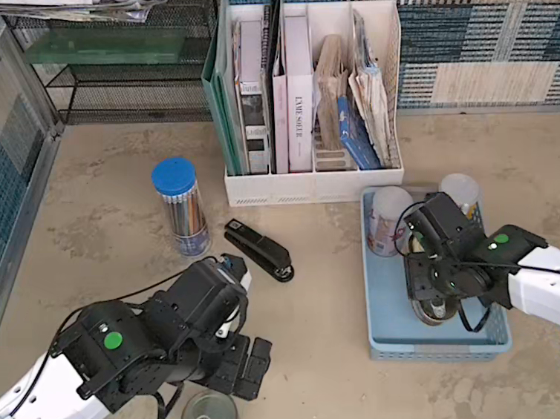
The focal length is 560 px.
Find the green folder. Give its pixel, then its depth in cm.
(220, 73), 84.7 cm
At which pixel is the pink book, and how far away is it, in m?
(295, 132), 1.013 m
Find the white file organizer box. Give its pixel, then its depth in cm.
(315, 93), 95.7 cm
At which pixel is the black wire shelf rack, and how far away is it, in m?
(120, 62), 0.970 m
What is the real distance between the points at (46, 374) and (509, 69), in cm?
105.3
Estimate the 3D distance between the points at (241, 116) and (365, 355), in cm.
44.7
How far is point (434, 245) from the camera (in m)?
0.686
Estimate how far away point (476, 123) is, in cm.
121.6
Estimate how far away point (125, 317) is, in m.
0.501
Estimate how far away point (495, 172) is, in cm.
113.7
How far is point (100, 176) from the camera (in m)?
1.140
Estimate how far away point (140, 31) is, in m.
1.101
